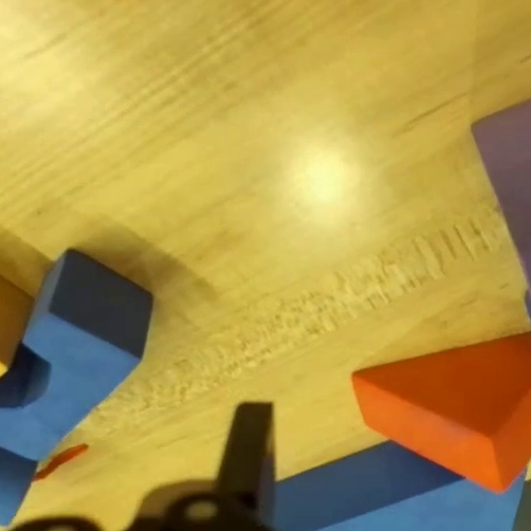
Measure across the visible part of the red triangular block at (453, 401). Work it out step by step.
Actual size ≈ 6.3 cm
Endpoints: (415, 452), (503, 337)
Size in pixels = √((503 − 415)² + (452 − 337)²) = 145 px
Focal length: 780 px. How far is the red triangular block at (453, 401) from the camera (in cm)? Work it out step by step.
Distance = focal length × actual size ÷ size in pixels = 780 × 6.3 ÷ 145 = 33.9 cm
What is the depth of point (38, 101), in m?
0.246
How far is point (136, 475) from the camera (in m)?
0.380
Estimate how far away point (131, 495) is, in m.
0.392
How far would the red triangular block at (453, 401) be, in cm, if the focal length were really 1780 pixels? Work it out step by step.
Distance = focal length × actual size ÷ size in pixels = 1780 × 6.3 ÷ 145 = 77.3 cm
